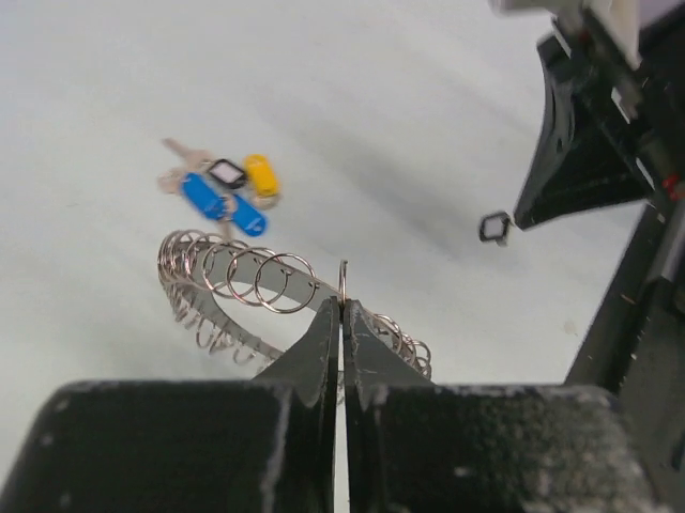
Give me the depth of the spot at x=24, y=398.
278 millimeters
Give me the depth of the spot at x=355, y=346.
101 millimeters
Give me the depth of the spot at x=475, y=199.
411 millimeters
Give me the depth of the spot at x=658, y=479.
319 millimeters
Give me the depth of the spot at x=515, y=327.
360 millimeters
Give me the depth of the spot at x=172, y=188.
362 millimeters
